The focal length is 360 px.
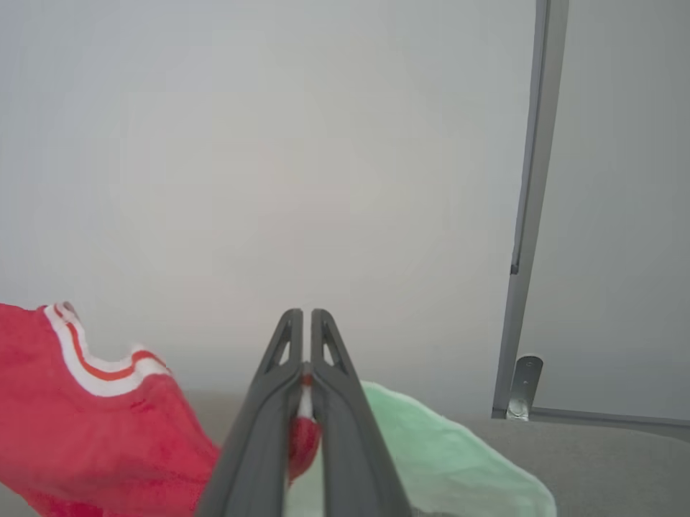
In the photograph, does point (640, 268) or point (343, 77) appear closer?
point (343, 77)

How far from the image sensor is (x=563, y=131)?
431 millimetres

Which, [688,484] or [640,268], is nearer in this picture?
[688,484]

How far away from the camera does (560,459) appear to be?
420 millimetres

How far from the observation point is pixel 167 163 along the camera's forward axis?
0.464m

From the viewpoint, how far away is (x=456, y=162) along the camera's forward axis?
45.2 cm

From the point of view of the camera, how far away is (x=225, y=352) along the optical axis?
0.562 meters

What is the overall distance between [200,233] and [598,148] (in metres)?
0.520

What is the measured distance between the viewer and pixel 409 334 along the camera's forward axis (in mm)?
563

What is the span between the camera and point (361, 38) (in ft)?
1.264

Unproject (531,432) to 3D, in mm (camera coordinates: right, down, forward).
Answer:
(222, 209, 448)

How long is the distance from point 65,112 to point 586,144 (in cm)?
65.6

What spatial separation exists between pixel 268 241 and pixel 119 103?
26.8 centimetres

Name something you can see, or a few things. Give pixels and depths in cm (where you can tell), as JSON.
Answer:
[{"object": "grey door-frame strip", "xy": [527, 215], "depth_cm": 48.7}, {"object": "garment", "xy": [59, 416]}]

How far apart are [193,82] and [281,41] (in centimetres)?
12.1

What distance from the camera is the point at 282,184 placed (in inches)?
18.89

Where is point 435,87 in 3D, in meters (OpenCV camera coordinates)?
(0.101, -0.191, 0.407)
